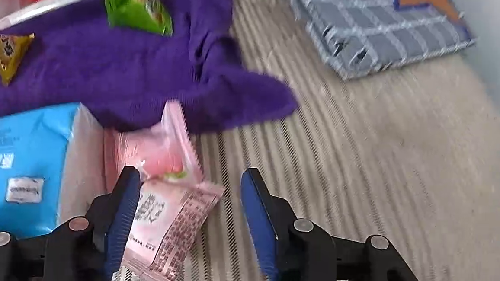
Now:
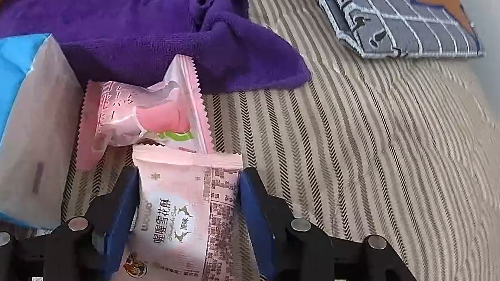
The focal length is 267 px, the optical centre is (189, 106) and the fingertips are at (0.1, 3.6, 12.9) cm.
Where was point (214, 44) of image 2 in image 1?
[211, 95]
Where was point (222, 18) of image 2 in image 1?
[216, 72]
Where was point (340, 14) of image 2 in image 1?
[323, 41]
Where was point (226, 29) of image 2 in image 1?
[220, 80]
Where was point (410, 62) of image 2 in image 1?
[396, 69]
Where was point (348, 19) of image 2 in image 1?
[330, 45]
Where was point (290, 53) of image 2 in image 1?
[276, 90]
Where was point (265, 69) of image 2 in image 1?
[257, 106]
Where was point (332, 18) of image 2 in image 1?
[318, 43]
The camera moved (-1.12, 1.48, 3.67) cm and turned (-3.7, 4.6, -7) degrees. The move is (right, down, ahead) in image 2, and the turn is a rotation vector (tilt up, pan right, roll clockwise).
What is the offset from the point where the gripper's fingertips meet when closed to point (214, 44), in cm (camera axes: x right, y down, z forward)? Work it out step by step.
Same point in image 1: (211, 95)
Lens distortion: small
Without the rotation = (211, 95) rotated by (3.7, -4.6, 7) degrees = (192, 79)
Parallax in y = 79 - 44 = 35 px
Pixels from centre = 79 - 106 = -27 px
Depth = (focal length * move down - pixels from centre * move ahead) / parallax = (267 * 1.48 - (-27) * 3.67) / 35 = (395.16 - (-99.09)) / 35 = 494.25 / 35 = 14.1 cm
Right of the camera = (x - centre x) * depth / focal length = (214 - 189) * 14.1 / 267 = 1.3 cm
Down from the camera = (y - centre y) * depth / focal length = (44 - 106) * 14.1 / 267 = -3.3 cm
From the fingertips = (right, down, depth) - fingertips = (1.3, -3.3, 14.1) - (0.1, 3.6, 12.9) = (1.2, -6.9, 1.2) cm
Between the fingers? no
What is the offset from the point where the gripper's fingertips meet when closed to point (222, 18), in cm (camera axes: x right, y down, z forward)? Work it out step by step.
Same point in image 1: (216, 72)
Lens distortion: too large to triangulate
Depth ≈ 13.9 cm
Right of the camera ≈ 1.8 cm
Down from the camera ≈ -4.8 cm
From the fingertips = (right, down, depth) - fingertips = (1.8, -4.8, 13.9) - (0.1, 3.6, 12.9) = (1.7, -8.4, 1.0) cm
Between the fingers? no
